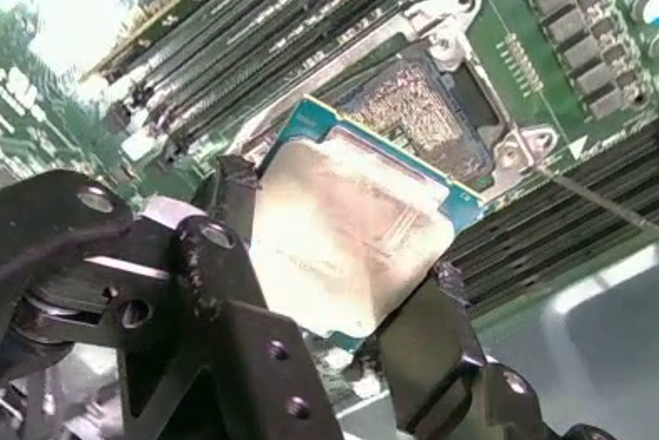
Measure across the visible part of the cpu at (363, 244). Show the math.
Real size ≈ 4.2 cm
Edges: (258, 182), (422, 279)
Size in pixels = √((422 − 258)² + (279 − 182)²) = 191 px
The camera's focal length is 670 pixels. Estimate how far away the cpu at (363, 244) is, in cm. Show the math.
Depth = focal length × real size / size in pixels = 670 × 4.2 / 191 = 14.7 cm
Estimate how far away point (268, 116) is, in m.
0.226
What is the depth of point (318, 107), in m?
0.131
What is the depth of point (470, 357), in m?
0.125
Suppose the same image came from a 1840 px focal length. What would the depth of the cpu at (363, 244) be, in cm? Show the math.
Depth = focal length × real size / size in pixels = 1840 × 4.2 / 191 = 40.5 cm
